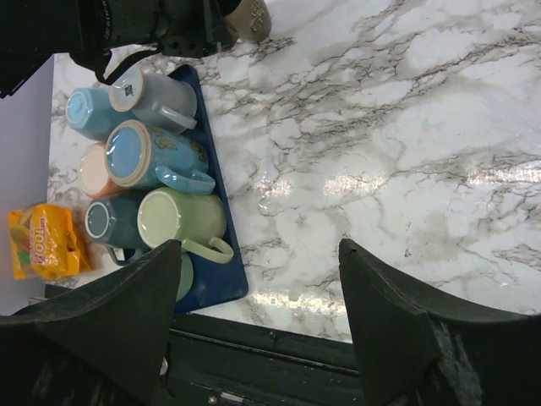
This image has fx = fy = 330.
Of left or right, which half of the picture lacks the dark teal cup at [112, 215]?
right
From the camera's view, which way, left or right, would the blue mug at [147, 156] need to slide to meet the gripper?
right
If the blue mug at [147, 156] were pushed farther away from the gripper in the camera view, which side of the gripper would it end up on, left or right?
left
